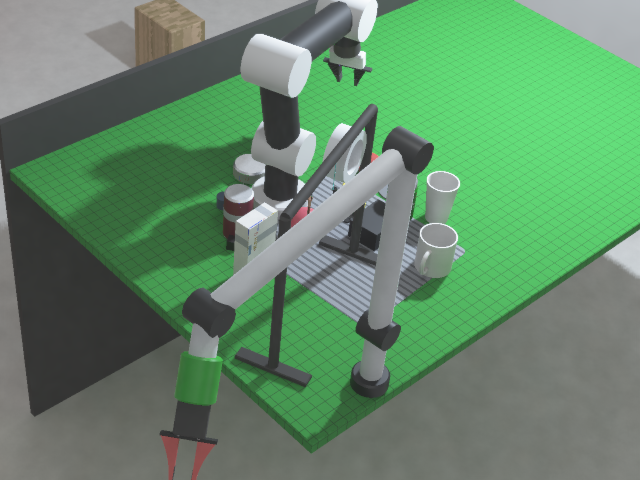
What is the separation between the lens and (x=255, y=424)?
132.69 inches

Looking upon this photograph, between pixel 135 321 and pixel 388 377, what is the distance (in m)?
1.306

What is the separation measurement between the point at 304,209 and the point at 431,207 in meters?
0.307

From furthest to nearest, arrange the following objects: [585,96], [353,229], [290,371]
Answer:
[585,96]
[353,229]
[290,371]

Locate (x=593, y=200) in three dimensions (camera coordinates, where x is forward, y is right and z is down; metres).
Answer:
(2.853, 0.674, -0.097)

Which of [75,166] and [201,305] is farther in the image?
[75,166]

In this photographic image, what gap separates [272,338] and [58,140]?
34.74 inches

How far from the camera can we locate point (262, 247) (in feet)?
8.131

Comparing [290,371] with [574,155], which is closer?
[290,371]

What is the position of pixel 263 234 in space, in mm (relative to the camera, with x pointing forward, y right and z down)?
(2455, -120, -12)

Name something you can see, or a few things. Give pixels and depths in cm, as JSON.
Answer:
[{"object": "box", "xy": [254, 234], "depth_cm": 242.6}]

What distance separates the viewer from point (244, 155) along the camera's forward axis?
2814 millimetres

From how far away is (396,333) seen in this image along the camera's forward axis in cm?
222.0

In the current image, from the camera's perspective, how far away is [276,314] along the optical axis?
7.292 feet

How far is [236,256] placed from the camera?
247.6 cm

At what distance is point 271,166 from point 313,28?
330 mm

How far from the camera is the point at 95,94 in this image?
9.235 feet

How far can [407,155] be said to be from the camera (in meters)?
1.915
